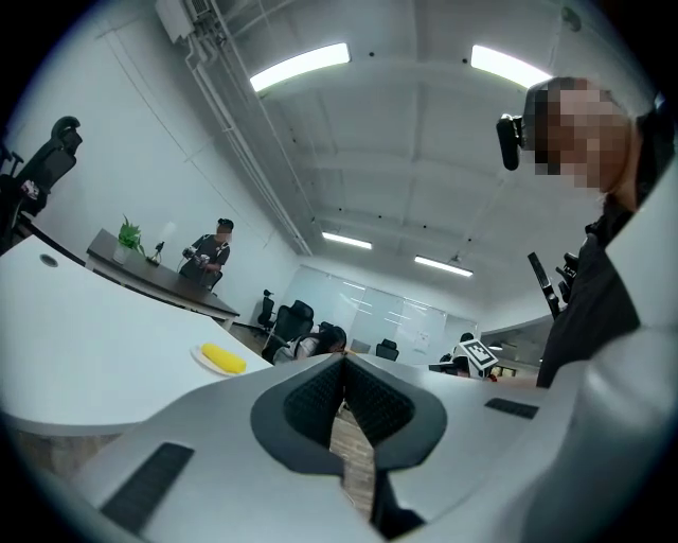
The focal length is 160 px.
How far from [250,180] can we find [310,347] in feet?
11.283

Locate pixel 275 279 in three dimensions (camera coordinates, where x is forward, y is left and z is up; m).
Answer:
(4.490, 1.899, -0.204)

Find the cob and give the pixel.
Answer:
(224,360)

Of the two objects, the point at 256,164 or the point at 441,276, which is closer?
the point at 256,164

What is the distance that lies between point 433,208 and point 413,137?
1.502 m

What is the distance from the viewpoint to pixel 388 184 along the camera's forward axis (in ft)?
9.552

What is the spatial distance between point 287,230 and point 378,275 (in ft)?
9.038

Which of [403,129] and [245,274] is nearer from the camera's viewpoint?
[403,129]

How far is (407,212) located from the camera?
3.319 m

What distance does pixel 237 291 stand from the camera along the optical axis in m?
3.350

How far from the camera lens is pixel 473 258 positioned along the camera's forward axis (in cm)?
329.9

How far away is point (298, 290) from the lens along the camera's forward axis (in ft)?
15.223

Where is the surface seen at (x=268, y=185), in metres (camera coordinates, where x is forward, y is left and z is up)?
(2.692, 1.384, 1.677)

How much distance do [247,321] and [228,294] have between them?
107.1cm

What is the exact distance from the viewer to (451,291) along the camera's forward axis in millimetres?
3667

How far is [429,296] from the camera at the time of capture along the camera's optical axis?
375.8cm

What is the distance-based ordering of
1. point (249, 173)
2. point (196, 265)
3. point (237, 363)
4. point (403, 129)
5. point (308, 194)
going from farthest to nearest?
point (308, 194) > point (249, 173) > point (403, 129) > point (196, 265) > point (237, 363)

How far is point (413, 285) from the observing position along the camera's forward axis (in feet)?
13.050
